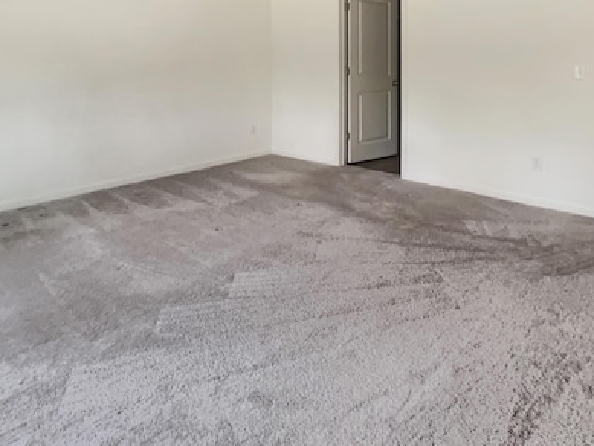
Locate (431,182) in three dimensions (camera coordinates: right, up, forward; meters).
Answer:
(1.32, 0.40, 4.89)

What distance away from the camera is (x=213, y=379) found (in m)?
2.08

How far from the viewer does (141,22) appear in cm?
514

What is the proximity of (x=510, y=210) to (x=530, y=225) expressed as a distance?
407 mm

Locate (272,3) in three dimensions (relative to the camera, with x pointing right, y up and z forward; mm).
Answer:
(-302, 2747, 6239)

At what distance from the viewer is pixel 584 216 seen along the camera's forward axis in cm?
376

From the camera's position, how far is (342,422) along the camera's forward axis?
5.84 ft

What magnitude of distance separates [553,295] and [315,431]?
1.51 m

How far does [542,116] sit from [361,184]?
1855mm

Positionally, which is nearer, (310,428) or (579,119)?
(310,428)

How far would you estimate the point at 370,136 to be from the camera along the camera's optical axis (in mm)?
6235

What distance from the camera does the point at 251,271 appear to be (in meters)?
3.09

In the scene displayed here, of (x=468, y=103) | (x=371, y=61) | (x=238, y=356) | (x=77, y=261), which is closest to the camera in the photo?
(x=238, y=356)

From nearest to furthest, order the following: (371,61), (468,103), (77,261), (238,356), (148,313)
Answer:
(238,356) < (148,313) < (77,261) < (468,103) < (371,61)

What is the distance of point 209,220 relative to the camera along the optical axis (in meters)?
4.09

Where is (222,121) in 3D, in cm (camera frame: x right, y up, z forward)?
(-86, 121, 606)

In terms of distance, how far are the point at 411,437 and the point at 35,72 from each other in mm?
4340

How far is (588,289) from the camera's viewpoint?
2586 millimetres

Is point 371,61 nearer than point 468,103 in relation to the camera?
No

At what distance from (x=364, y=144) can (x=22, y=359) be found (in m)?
4.55

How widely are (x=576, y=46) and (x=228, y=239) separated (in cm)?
298

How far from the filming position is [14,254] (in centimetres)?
359
